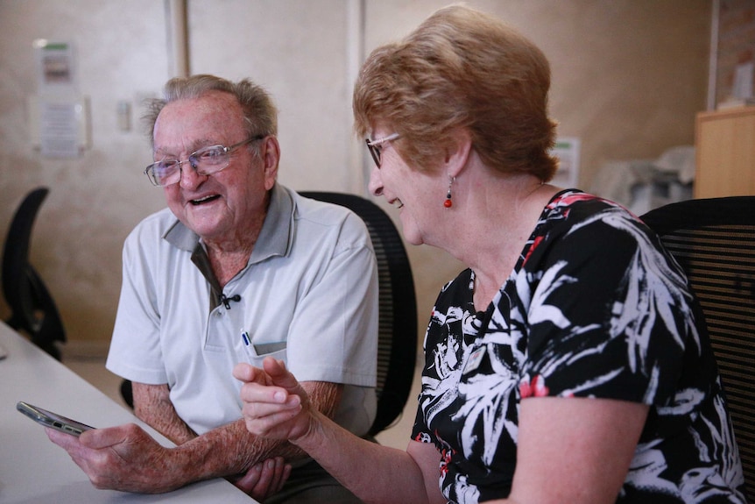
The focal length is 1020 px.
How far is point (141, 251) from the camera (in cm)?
166.6
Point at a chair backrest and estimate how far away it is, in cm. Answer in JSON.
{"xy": [389, 307], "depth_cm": 171.5}
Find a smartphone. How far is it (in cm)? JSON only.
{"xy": [52, 419], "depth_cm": 120.9}
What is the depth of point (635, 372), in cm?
104.7
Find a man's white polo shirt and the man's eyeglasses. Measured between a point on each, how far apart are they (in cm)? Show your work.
Man's white polo shirt: pixel (264, 318), depth ≈ 158.0 cm
Man's eyeglasses: pixel (196, 161), depth ≈ 158.2 cm
Gap across the image ≈ 26.5 cm
Depth gap = 158.2 − 158.0 = 0.2 cm
Straight-line distance = √(gap across the image² + depth gap²) = √(26.5² + 0.2²) = 26.5 cm
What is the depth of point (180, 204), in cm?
161.2
